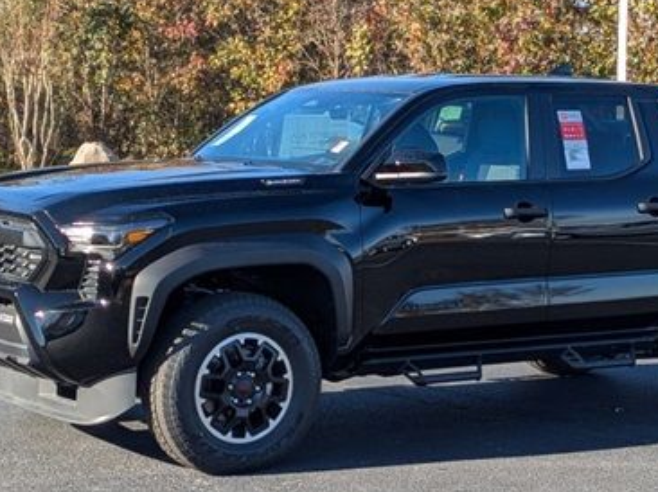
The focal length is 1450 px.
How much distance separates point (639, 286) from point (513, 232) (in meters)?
0.88

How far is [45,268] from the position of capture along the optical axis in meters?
6.45

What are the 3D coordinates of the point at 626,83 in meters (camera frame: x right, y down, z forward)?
(1.67, -0.91, 8.07)

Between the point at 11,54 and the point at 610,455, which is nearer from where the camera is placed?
the point at 610,455

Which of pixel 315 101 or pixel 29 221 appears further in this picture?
pixel 315 101

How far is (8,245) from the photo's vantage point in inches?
262

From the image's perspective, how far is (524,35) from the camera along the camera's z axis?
2518 centimetres

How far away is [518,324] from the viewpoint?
7.41 meters

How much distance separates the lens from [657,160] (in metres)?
7.83

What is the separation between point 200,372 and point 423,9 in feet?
63.2

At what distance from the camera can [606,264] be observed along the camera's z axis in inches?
299

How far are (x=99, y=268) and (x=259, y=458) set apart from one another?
1.16 meters

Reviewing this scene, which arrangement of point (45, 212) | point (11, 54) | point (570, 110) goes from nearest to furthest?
1. point (45, 212)
2. point (570, 110)
3. point (11, 54)

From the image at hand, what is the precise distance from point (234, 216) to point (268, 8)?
21855 millimetres

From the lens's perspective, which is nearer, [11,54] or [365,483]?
[365,483]

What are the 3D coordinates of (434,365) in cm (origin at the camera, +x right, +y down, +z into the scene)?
(52, 60, 724)

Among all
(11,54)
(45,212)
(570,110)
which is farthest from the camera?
(11,54)

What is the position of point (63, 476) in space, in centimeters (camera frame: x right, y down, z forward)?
(-119, 104, 663)

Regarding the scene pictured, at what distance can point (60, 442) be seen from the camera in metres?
7.26

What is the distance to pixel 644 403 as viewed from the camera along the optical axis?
863 cm

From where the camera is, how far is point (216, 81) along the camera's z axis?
95.6ft

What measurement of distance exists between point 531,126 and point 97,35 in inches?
851

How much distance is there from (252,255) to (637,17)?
20733mm
